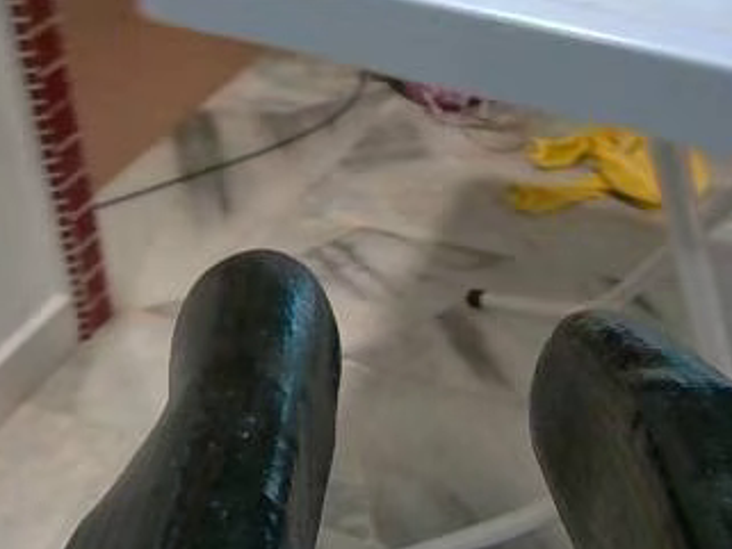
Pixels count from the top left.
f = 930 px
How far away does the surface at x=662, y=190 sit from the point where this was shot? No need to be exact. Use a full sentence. The camera sees the surface at x=662, y=190 at a depth of 69 cm.
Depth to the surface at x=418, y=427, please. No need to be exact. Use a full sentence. The surface at x=418, y=427 is at a depth of 113 cm.
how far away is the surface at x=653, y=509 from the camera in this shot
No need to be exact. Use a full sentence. From the lens, the surface at x=653, y=509 is about 7 cm away.
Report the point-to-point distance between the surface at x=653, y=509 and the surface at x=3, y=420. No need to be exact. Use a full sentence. The surface at x=3, y=420 lies at a distance from the surface at x=653, y=509 of about 115 cm.
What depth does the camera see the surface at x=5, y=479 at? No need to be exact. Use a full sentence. The distance from the camera to the surface at x=5, y=479 is 105 cm.
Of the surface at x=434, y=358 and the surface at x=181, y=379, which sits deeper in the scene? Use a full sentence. Ranking the surface at x=434, y=358 and the surface at x=181, y=379 by depth, the farther comes out as the surface at x=434, y=358.
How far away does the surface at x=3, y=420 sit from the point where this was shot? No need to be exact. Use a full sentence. The estimated depth of the surface at x=3, y=420 from the camera is 111 cm.
